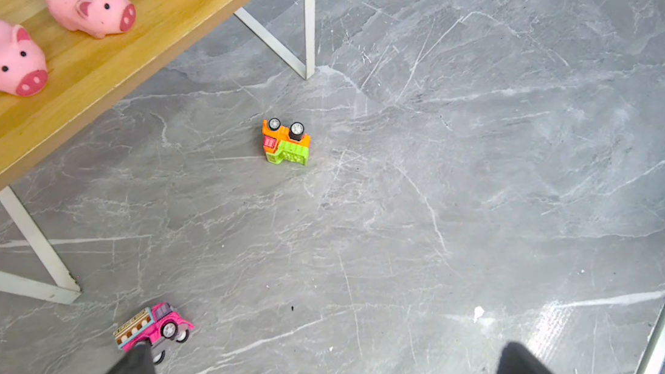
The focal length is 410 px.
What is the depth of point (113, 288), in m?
0.345
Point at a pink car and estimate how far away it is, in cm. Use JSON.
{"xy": [158, 325], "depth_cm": 31.0}
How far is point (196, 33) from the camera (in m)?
0.263
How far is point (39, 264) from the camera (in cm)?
35.2
